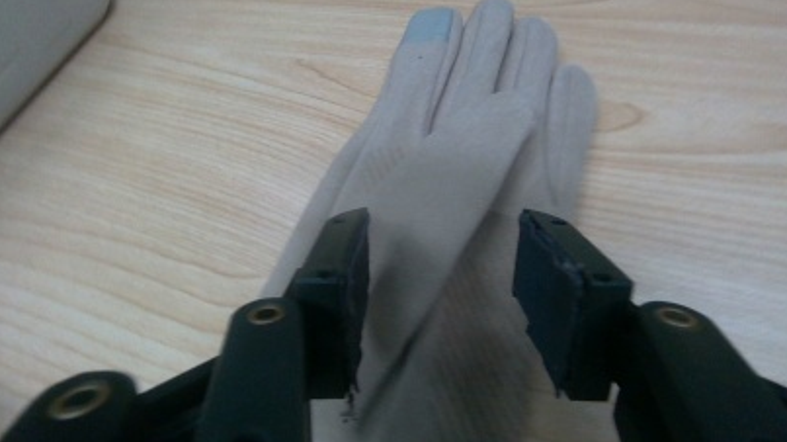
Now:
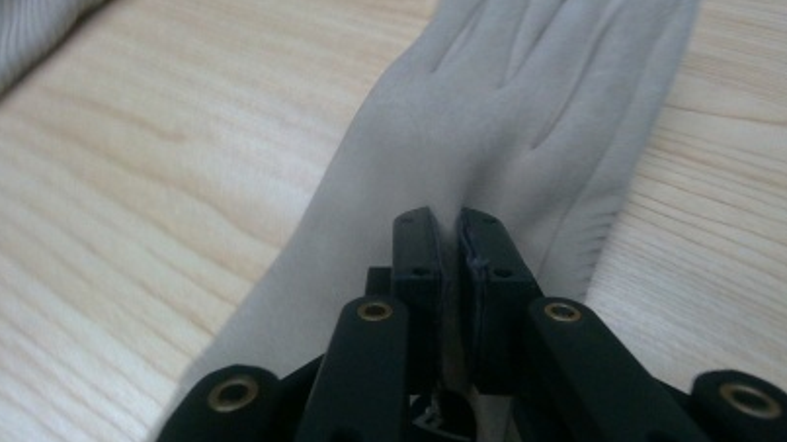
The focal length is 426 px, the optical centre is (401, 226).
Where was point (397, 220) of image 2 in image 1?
moved
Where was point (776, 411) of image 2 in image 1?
on the gripper
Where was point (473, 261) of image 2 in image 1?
on the gripper
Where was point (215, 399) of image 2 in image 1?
on the gripper
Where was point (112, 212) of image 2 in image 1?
out of view
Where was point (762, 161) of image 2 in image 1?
out of view
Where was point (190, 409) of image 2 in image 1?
on the gripper
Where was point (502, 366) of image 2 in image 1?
on the gripper
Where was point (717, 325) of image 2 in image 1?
out of view
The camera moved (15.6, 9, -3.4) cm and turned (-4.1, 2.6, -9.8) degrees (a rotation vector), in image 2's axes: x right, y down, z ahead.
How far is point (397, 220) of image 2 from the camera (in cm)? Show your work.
In image 1: it moved, so can't triangulate
Depth by eye ≈ 9.4 cm
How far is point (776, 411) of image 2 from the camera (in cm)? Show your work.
In image 1: it moves with the camera, so can't triangulate
Depth by eye ≈ 5.2 cm
